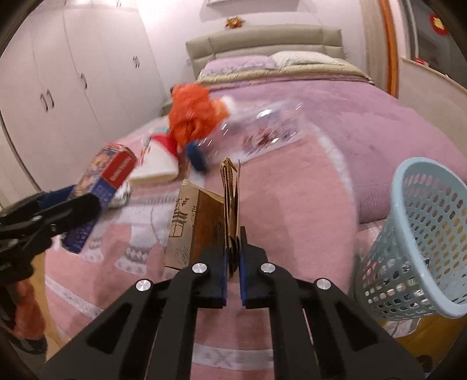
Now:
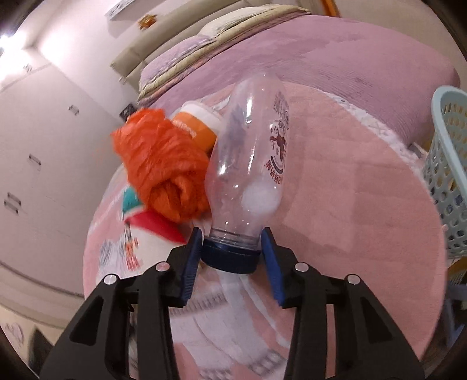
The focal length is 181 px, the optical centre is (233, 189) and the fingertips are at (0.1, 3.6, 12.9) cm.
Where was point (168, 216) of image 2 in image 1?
[179, 140]
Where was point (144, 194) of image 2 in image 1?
[174, 124]
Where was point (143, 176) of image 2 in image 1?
[180, 113]
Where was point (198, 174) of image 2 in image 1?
[208, 125]
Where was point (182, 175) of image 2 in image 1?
[200, 121]
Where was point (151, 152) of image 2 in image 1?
[191, 102]
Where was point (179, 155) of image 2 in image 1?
[205, 111]
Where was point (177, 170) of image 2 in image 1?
[200, 115]
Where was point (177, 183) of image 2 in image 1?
[195, 123]
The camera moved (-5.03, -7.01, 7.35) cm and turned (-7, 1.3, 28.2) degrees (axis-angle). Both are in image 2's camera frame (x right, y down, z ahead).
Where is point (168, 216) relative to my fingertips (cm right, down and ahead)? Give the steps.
Match in image 1: (179, 140)
Lens distortion: small
Without the rotation = (179, 140) rotated by (7, -1.3, -28.2) degrees = (150, 150)
Disparity in y = 150 - 216 = -66 px
Pixels from centre = 150 - 189 = -39 px
Depth = (focal length * move down - pixels from centre * move ahead) / disparity = (181 * (-7.01) - (-39) * 7.35) / (-66) = (-1268.81 - (-286.65)) / (-66) = -982.16 / (-66) = 14.9 cm
Right of the camera ≈ -5.6 cm
Down from the camera ≈ 2.3 cm
Offset = (right, down, depth) - fingertips = (-5.6, 2.3, 14.9) - (0.1, 3.6, 12.9) = (-5.7, -1.3, 2.0) cm
Between the fingers? no
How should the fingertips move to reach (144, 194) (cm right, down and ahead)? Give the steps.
Match in image 1: (174, 124)
Lens distortion: too large to triangulate
Depth ≈ 14.0 cm
Right of the camera ≈ -7.5 cm
Down from the camera ≈ 0.4 cm
Offset = (right, down, depth) - fingertips = (-7.5, 0.4, 14.0) - (0.1, 3.6, 12.9) = (-7.6, -3.2, 1.1) cm
Between the fingers? no
